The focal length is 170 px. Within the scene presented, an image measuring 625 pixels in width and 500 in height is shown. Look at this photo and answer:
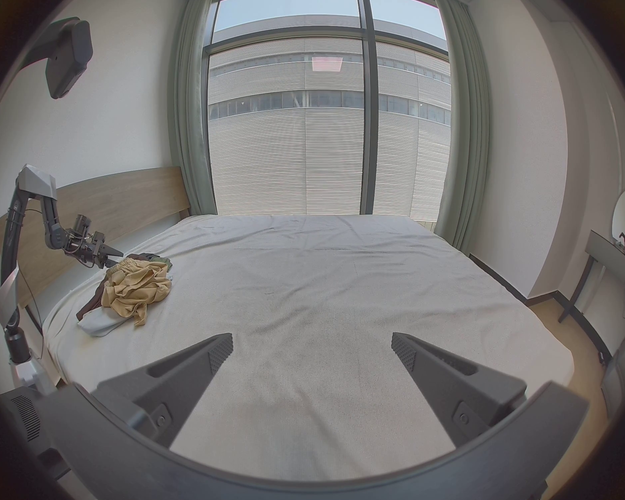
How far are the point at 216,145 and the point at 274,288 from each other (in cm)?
151.4

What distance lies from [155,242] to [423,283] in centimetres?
141.4

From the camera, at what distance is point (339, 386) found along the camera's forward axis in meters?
0.259

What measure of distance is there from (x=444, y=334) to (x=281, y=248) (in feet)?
2.239

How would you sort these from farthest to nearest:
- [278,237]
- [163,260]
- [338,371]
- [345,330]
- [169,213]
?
[169,213] > [278,237] > [163,260] > [345,330] > [338,371]

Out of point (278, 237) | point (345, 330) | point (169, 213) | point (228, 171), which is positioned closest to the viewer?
point (345, 330)

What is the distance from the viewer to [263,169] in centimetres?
138.5

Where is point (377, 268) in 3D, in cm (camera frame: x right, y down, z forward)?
(24.6, 6.8, 62.8)

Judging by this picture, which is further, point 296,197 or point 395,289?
point 296,197

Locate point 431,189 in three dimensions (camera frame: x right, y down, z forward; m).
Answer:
(1.064, -0.532, 1.307)

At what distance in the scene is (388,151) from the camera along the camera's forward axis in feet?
3.993

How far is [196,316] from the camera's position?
408 mm

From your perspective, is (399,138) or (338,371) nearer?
(338,371)

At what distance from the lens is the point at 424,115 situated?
3.460 ft

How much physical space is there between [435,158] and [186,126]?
2.129 meters

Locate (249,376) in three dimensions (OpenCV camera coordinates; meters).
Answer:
(-0.122, 0.244, 0.277)

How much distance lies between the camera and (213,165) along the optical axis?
53.69 inches

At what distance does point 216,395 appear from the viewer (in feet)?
0.765

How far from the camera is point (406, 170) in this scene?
1268 millimetres

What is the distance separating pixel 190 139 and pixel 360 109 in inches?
56.28

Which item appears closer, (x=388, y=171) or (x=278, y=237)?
(x=278, y=237)

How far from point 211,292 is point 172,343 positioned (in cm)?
20.5

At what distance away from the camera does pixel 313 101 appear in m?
1.148
